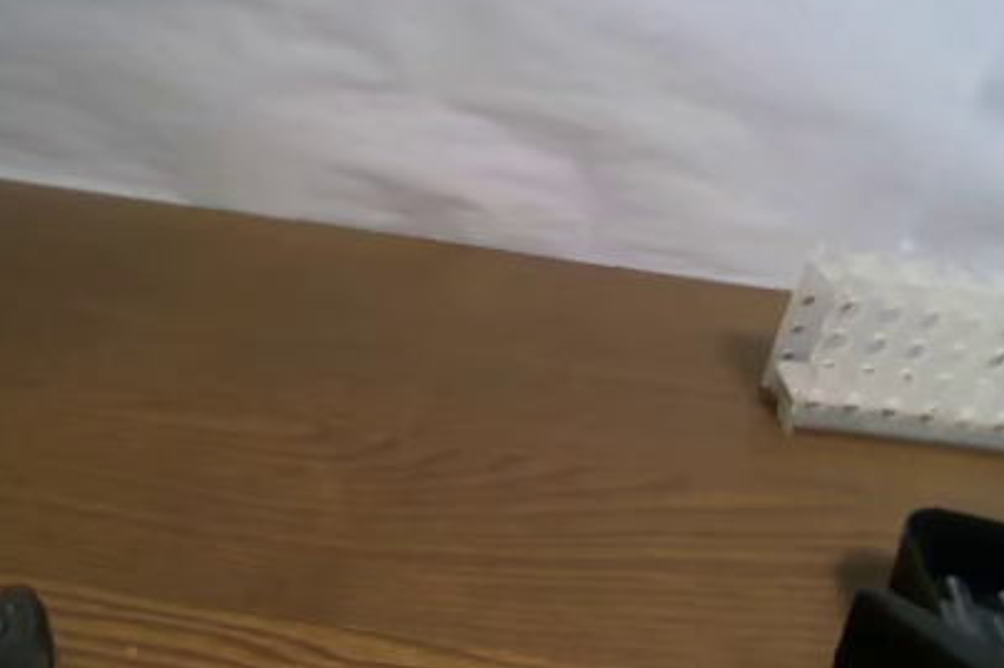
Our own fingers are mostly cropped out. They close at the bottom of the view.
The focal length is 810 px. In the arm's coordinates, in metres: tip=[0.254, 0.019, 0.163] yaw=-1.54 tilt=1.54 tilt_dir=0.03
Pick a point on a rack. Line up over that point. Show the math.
Rack: pixel (957, 350)
Going straight down, the gripper lands: below the image
Error right in the image ≈ 0.273 m
Error up in the image ≈ 0.332 m
Image right, in the arm's axes = (cos(yaw), sin(yaw)) = (cos(-1.54), sin(-1.54)) = (0.031, -1.000)
Image up, in the arm's axes = (-sin(yaw), cos(yaw)) = (1.000, 0.031)
Move = error right × image right + error up × image up = 0.273 × (0.031, -1.000) + 0.332 × (1.000, 0.031) = (0.340, -0.263) m
Goal = tip + move = (0.254, 0.019) + (0.340, -0.263) = (0.594, -0.244) m
Length of the move = √(0.340² + (-0.263)²) = 0.430 m
Lined up already (within 0.02 m)? 0.430 ≥ 0.02, so no
